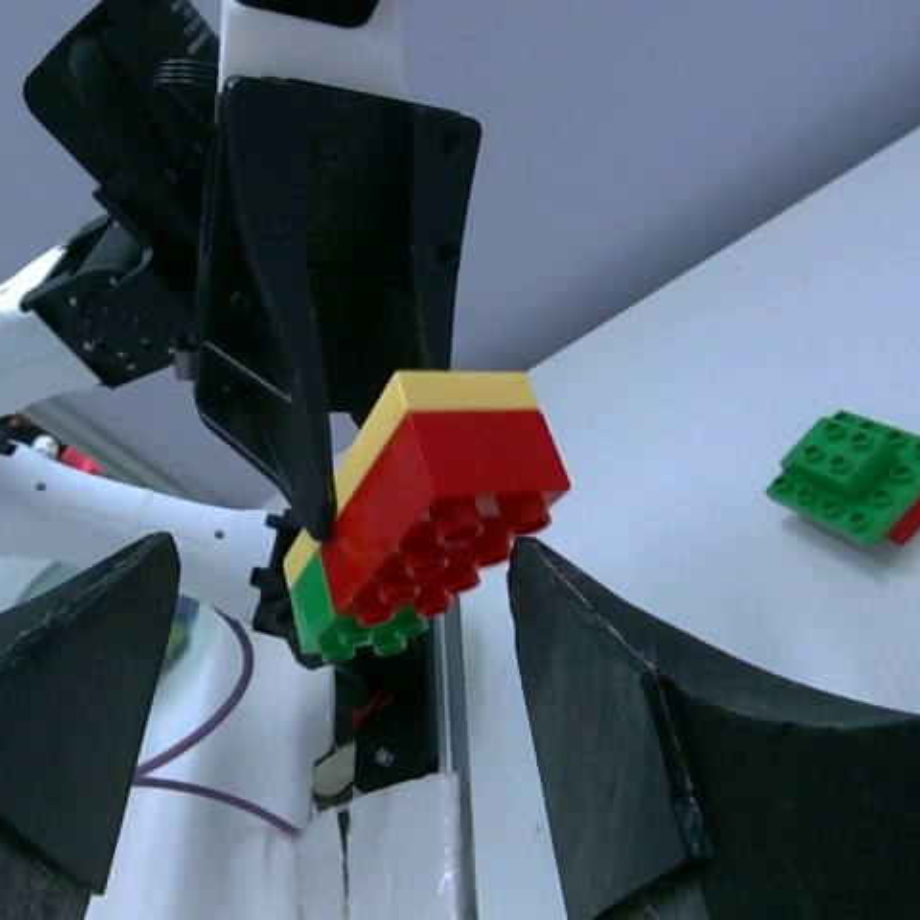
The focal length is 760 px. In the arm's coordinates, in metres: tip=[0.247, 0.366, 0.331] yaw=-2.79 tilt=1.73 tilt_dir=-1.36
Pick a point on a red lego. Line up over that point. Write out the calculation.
Red lego: pixel (460, 483)
Where the gripper would land: below the picture
Error right in the picture ~ 0.028 m
Error up in the picture ~ 0.003 m
Picture right, in the arm's axes = (cos(yaw), sin(yaw)) = (cos(-2.79), sin(-2.79)) = (-0.939, -0.344)
Picture up, in the arm's axes = (-sin(yaw), cos(yaw)) = (0.344, -0.939)
Move = error right * picture right + error up * picture up = 0.028 * (-0.939, -0.344) + 0.003 * (0.344, -0.939) = (-0.025, -0.012) m
New position = tip + move = (0.247, 0.366) + (-0.025, -0.012) = (0.222, 0.354) m
Length of the move = sqrt((-0.025)**2 + (-0.012)**2) = 0.028 m
Already lined up (within 0.02 m)? 0.028 >= 0.02, so no
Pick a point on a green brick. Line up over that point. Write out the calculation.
Green brick: pixel (857, 470)
Where the gripper would land: below the picture
Error right in the picture ~ 0.108 m
Error up in the picture ~ 0.185 m
Picture right, in the arm's axes = (cos(yaw), sin(yaw)) = (cos(-2.79), sin(-2.79)) = (-0.939, -0.344)
Picture up, in the arm's axes = (-sin(yaw), cos(yaw)) = (0.344, -0.939)
Move = error right * picture right + error up * picture up = 0.108 * (-0.939, -0.344) + 0.185 * (0.344, -0.939) = (-0.038, -0.211) m
New position = tip + move = (0.247, 0.366) + (-0.038, -0.211) = (0.209, 0.155) m
Length of the move = sqrt((-0.038)**2 + (-0.211)**2) = 0.214 m
Already lined up (within 0.02 m)? 0.214 >= 0.02, so no
